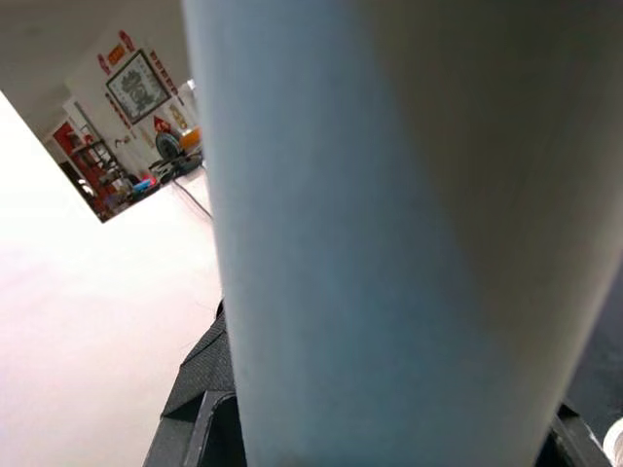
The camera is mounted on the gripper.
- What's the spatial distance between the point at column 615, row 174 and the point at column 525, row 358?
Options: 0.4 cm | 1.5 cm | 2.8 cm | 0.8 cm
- 2.8 cm
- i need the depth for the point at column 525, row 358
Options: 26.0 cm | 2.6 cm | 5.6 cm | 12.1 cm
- 5.6 cm
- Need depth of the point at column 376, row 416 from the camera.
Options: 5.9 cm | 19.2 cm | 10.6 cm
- 5.9 cm
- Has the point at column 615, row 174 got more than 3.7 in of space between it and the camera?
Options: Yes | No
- No
